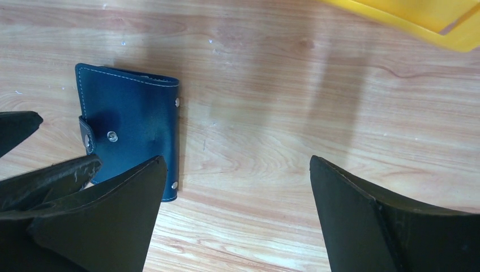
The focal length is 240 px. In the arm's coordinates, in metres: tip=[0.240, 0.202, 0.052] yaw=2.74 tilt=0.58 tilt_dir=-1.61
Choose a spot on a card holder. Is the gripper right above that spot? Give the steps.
Card holder: at (129, 98)
Going straight down, the gripper lands at: (242, 141)
Offset right in the picture ≈ -0.080 m
Offset up in the picture ≈ 0.033 m
Picture right, in the arm's axes = (cos(yaw), sin(yaw)) = (cos(2.74), sin(2.74)) = (-0.920, 0.391)
Picture up, in the arm's axes = (-sin(yaw), cos(yaw)) = (-0.391, -0.920)
Move = offset right × picture right + offset up × picture up = -0.080 × (-0.920, 0.391) + 0.033 × (-0.391, -0.920) = (0.061, -0.062) m
Goal = tip + move = (0.240, 0.202) + (0.061, -0.062) = (0.301, 0.140) m
Length of the move = √(0.061² + (-0.062)²) = 0.087 m
Lined up (within 0.02 m)? 0.087 ≥ 0.02, so no
